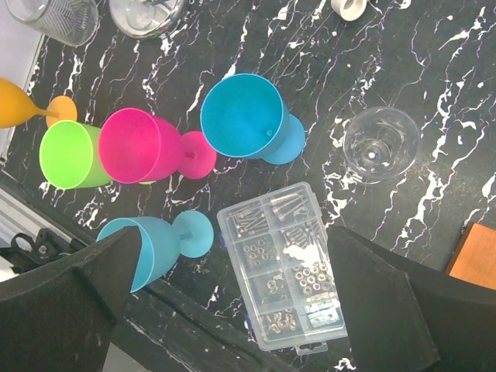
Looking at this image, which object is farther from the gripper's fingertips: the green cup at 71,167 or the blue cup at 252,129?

the green cup

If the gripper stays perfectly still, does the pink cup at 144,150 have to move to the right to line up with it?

yes

